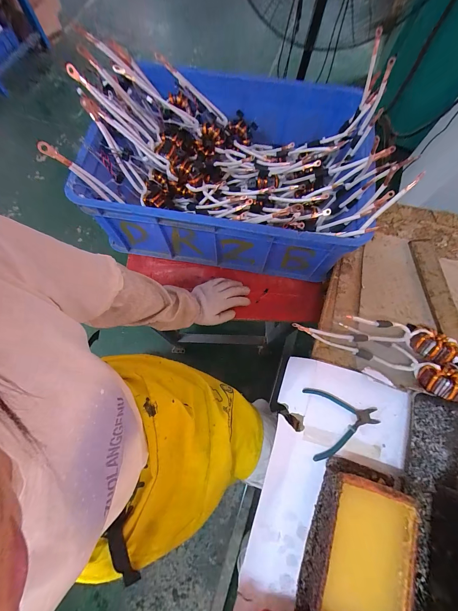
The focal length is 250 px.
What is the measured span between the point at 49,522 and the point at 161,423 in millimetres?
256

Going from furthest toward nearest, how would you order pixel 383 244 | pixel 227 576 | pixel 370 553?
pixel 227 576 → pixel 383 244 → pixel 370 553

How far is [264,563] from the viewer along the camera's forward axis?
0.423 meters

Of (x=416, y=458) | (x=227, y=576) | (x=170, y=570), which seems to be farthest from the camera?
(x=170, y=570)

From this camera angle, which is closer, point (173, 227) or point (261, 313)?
point (173, 227)

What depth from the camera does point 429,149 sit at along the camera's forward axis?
1252 mm

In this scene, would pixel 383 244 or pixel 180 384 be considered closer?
pixel 180 384

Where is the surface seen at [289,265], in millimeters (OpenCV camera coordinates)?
(150, -99, 625)

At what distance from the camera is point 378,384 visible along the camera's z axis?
19.98 inches

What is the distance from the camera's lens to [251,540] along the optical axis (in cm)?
43.2

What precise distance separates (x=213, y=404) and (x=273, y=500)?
19.8 cm

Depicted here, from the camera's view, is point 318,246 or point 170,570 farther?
point 170,570

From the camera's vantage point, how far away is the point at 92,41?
0.573 m

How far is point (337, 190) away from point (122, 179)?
0.506 meters

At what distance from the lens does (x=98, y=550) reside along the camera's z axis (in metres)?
0.359

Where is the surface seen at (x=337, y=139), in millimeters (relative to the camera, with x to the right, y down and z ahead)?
(265, -406, 619)

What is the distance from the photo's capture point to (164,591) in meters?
1.022

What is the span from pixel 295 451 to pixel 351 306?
1.112 ft

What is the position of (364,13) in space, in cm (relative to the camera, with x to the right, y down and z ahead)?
(50.9, -109.8, 95.0)

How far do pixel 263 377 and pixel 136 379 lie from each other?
33.03 inches

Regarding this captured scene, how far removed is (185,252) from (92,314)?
0.327 meters

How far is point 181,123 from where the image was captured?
24.37 inches

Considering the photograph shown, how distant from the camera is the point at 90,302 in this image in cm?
34.6
